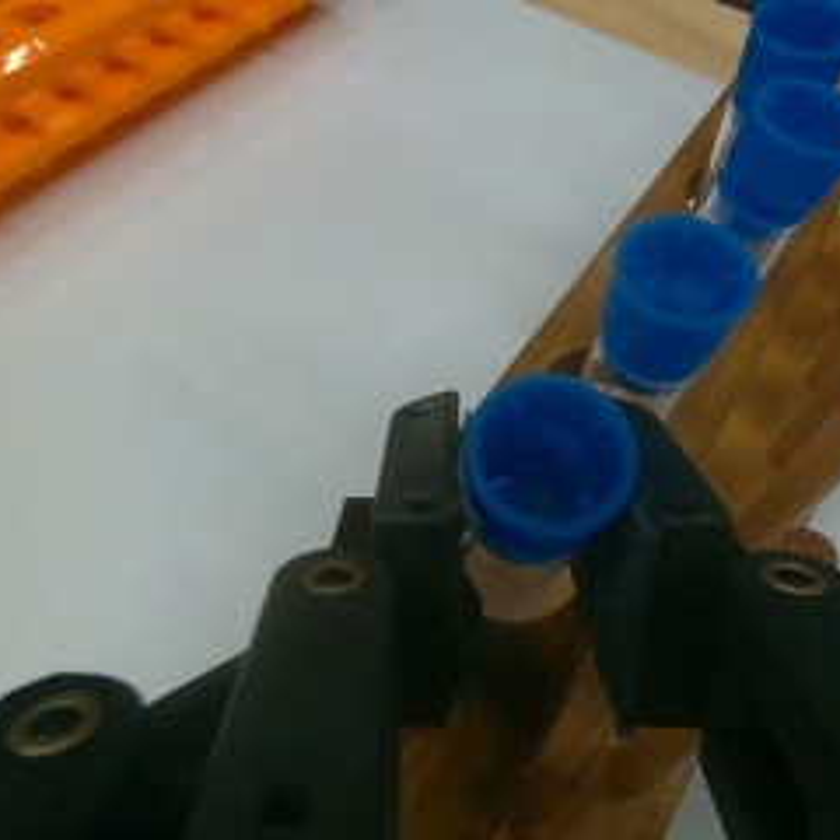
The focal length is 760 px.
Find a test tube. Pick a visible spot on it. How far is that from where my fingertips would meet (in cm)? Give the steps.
Where the fingertips would meet: at (503, 463), depth ≈ 11.2 cm
Test tube: at (551, 449), depth ≈ 8.5 cm
Ahead = object depth - fingertip depth = 8.5 - 11.2 = -2.7 cm
Right of the fingertips ≈ 0.3 cm
Down from the fingertips ≈ -0.3 cm
Total distance = sqrt(ahead^2 + right^2 + down^2) = sqrt((-2.7)^2 + 0.3^2 + (-0.3)^2) = 2.7 cm
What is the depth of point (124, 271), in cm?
25.2
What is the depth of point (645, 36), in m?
0.371
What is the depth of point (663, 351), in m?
0.077
